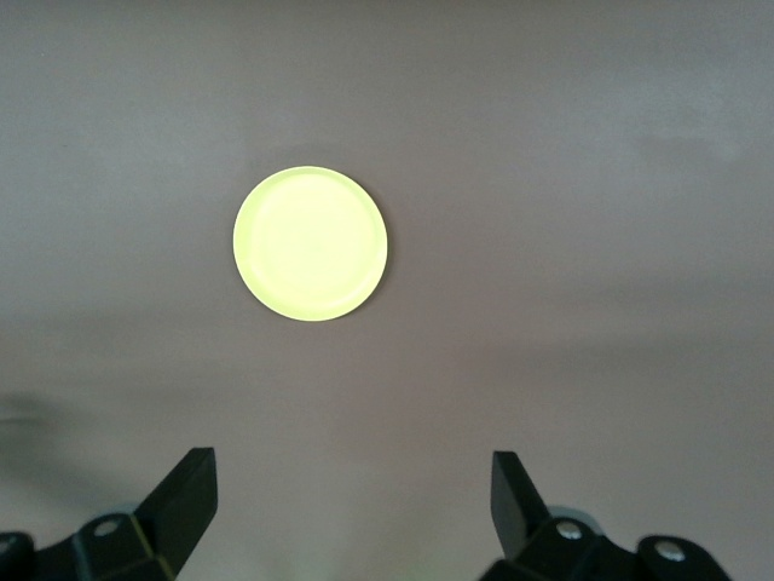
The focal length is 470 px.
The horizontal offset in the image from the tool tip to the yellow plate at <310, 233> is 8.2 centimeters left.
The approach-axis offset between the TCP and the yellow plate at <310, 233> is 42.0 centimeters.
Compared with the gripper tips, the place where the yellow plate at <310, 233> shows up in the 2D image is higher.
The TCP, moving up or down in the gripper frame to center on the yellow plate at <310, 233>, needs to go 8.4 centimeters up.
